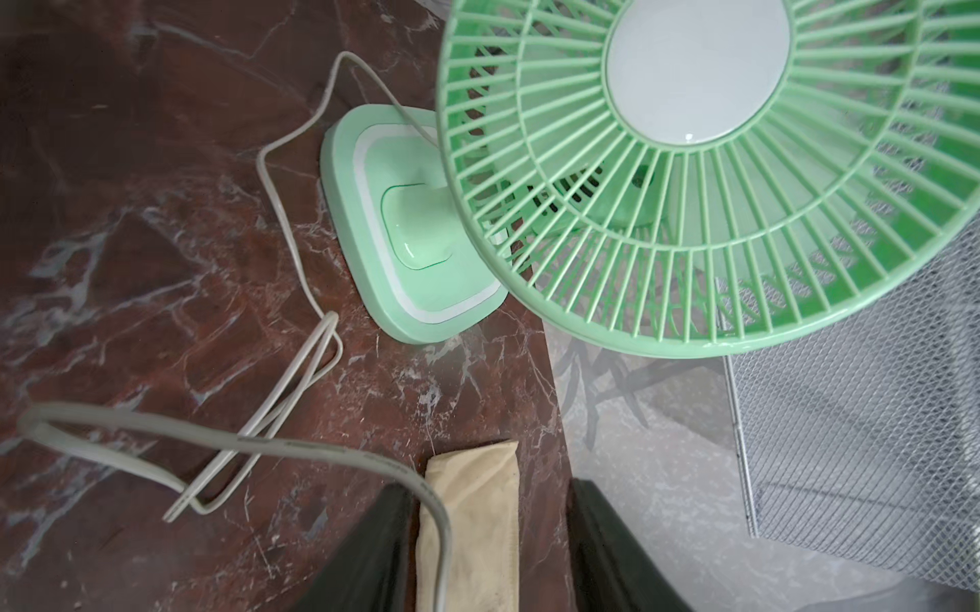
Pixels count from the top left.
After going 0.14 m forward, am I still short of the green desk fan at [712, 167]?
No.
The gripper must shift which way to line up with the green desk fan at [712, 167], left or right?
Easy: right.
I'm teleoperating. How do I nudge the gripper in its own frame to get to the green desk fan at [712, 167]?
Shift 0.086 m right, 0.073 m up and 0.077 m forward.
